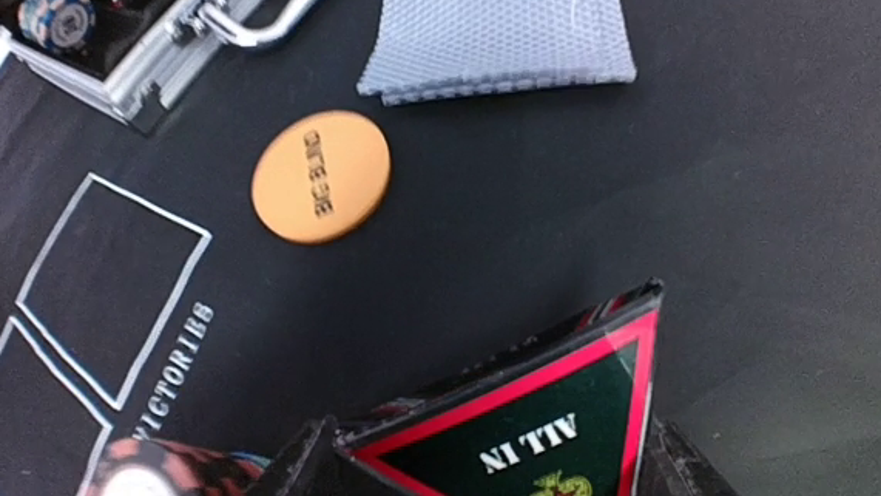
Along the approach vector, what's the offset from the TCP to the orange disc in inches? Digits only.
3.4
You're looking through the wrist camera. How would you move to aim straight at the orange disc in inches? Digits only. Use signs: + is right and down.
(-2.1, -0.8)
